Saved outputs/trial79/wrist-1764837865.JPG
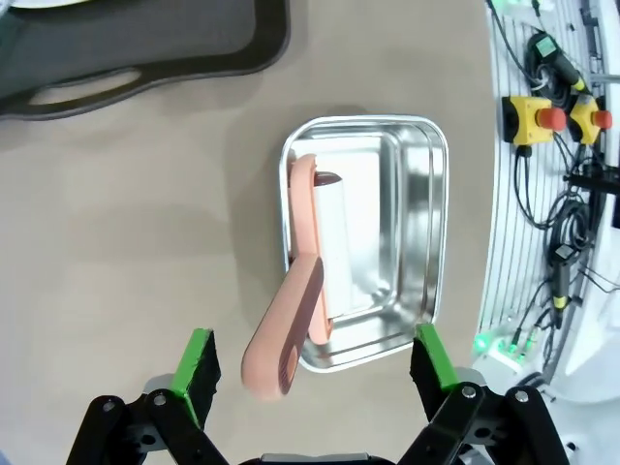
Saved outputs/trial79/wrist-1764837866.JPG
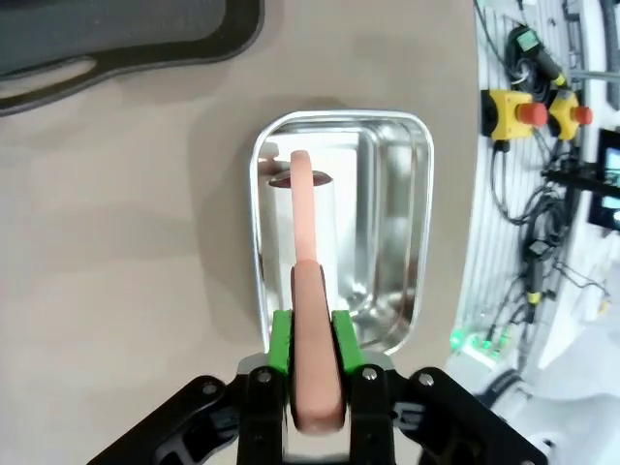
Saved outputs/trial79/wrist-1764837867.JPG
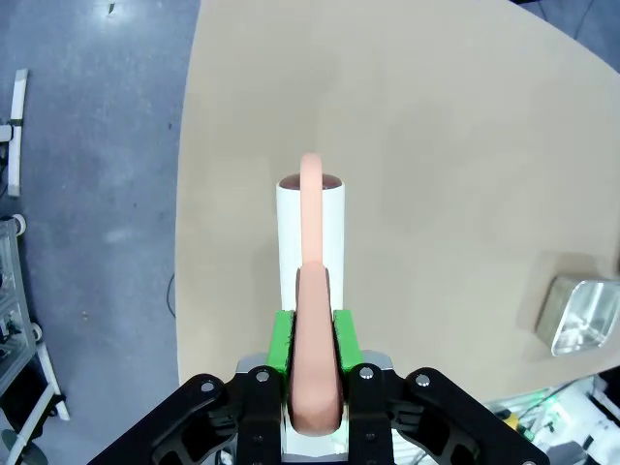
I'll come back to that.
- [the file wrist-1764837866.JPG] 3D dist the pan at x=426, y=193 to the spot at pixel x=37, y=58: 27.8 centimeters
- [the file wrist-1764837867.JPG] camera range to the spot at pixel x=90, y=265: 113.7 centimeters
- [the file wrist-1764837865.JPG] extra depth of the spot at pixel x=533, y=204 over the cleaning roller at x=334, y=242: 34.2 centimeters
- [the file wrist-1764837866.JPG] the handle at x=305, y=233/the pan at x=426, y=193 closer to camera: the handle
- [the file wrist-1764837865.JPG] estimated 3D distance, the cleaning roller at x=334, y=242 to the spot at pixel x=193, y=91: 14.8 centimeters
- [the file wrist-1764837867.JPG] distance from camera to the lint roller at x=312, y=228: 17.6 centimeters
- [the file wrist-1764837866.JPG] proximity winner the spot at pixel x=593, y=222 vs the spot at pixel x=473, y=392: the spot at pixel x=473, y=392
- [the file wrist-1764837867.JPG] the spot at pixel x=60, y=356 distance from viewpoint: 121.2 centimeters
